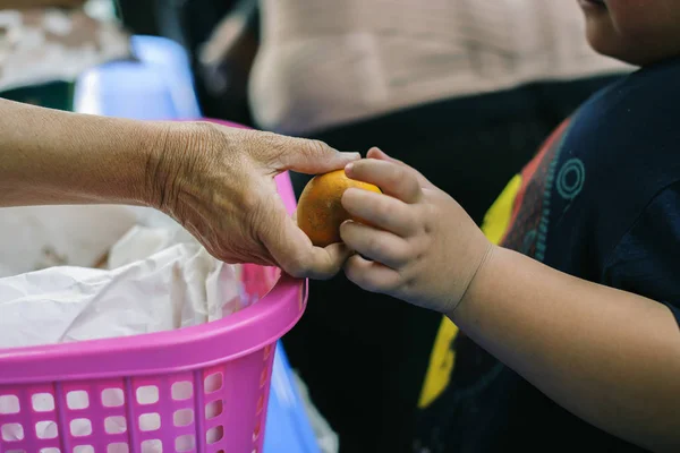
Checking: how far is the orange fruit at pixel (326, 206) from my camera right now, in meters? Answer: 0.553 meters
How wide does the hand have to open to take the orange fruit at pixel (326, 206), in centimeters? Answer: 4.2 centimeters
